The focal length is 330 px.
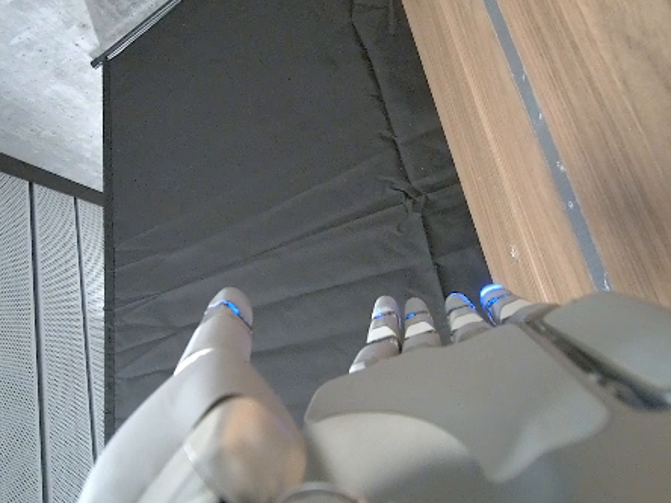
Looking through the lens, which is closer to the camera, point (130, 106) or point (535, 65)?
point (535, 65)

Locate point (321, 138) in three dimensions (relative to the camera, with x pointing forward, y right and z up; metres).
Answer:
(0.701, -0.030, 0.215)

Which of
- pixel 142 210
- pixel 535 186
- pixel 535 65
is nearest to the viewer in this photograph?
pixel 535 65

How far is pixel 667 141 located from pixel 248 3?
3.111 feet

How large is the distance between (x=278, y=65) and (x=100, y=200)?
145.5 cm

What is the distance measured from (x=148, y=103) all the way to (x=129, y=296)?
0.493 meters

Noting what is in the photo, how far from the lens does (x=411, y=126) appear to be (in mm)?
632

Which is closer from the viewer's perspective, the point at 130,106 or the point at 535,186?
the point at 535,186

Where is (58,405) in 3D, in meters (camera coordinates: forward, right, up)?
(1.285, -1.104, -0.564)

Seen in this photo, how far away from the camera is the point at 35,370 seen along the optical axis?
4.085ft

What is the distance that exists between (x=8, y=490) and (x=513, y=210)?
1651 millimetres

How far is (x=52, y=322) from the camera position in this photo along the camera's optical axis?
4.437 ft

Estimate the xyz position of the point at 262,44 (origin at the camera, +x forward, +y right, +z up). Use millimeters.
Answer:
(806, -175, 451)

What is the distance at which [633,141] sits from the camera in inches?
6.15

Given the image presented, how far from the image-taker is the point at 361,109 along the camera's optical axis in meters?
0.677

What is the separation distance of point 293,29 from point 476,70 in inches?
23.40

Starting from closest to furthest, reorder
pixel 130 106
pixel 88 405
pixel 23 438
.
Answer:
pixel 130 106 < pixel 23 438 < pixel 88 405

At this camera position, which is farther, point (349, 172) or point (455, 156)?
point (349, 172)

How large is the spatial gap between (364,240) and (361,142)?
18.1 centimetres

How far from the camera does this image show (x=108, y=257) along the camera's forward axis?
85.5cm

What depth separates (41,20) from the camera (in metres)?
0.940

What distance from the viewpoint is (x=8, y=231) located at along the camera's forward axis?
1.287 m

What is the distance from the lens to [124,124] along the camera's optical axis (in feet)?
3.102
